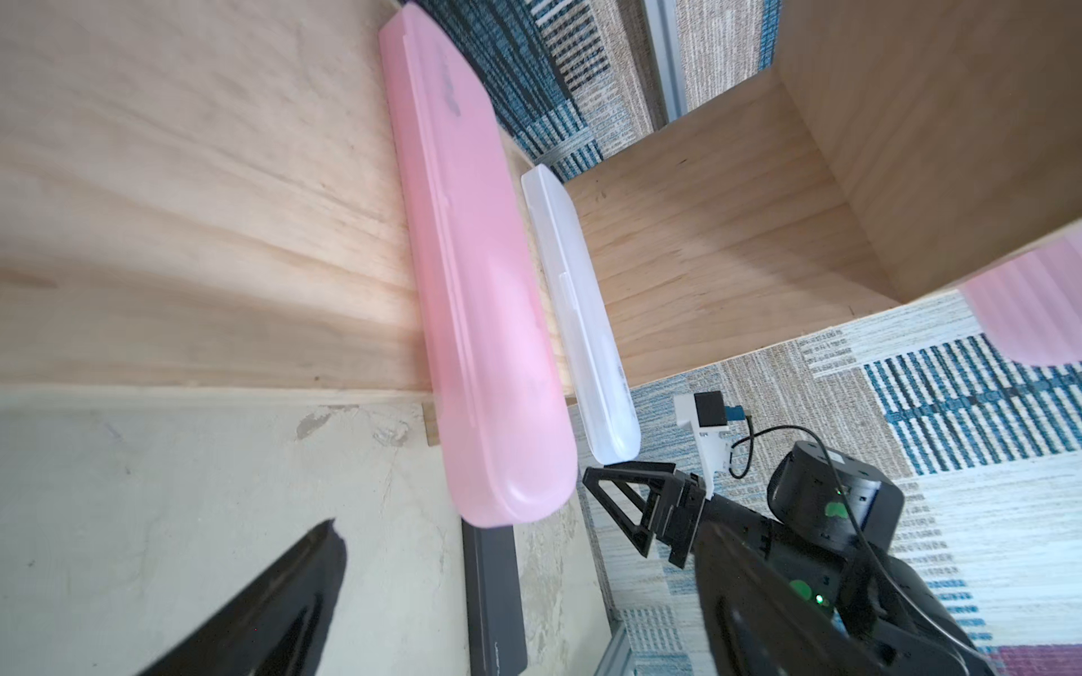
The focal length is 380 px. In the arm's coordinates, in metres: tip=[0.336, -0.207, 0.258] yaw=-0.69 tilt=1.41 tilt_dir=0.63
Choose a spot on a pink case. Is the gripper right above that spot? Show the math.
Pink case: pixel (501, 409)
Where the gripper would land: (116, 641)
Gap right in the image ≈ -0.001 m
Gap up in the image ≈ 0.039 m
Image right, in the arm's axes = (cos(yaw), sin(yaw)) = (cos(-0.69), sin(-0.69)) = (0.771, -0.637)
Image up, in the arm's axes = (-sin(yaw), cos(yaw)) = (0.637, 0.771)
Move = gap right · image right + gap up · image up = -0.001 · (0.771, -0.637) + 0.039 · (0.637, 0.771) = (0.024, 0.031) m
New position = tip + move = (0.336, -0.207) + (0.024, 0.031) = (0.360, -0.176) m
Distance to move = √(0.024² + 0.031²) = 0.039 m
Lined up (within 0.02 m)? 0.039 ≥ 0.02, so no
